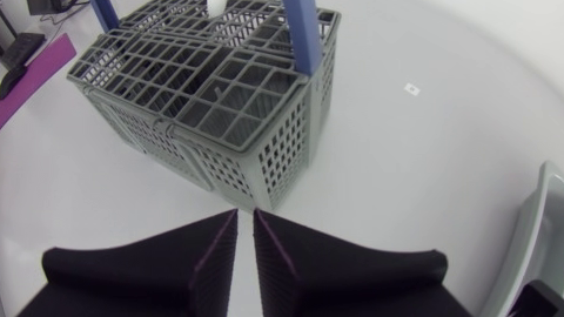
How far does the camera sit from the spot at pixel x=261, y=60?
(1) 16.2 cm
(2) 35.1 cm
1

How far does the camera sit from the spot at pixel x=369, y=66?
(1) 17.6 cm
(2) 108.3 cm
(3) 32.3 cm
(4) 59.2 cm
3

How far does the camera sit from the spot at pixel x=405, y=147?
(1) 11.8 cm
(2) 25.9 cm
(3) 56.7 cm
2

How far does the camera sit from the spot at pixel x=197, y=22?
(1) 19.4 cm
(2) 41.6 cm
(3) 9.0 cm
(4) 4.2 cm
1

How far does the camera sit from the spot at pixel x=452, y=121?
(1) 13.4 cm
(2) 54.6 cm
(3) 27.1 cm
3

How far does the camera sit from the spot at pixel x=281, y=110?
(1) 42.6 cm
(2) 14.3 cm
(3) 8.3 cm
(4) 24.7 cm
2

